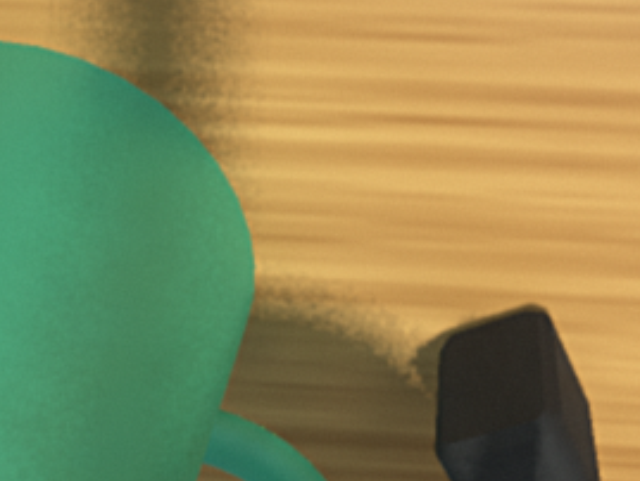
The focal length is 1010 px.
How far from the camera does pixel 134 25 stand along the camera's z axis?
0.168 metres

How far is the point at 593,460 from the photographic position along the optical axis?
174mm

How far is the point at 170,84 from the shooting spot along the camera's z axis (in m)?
0.173

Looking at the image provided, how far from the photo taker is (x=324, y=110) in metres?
0.171

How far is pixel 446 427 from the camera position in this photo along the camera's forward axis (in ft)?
0.552

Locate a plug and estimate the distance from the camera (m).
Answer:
(519, 436), 0.160 m

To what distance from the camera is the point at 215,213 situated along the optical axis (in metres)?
0.172

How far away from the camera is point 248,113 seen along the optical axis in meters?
0.174
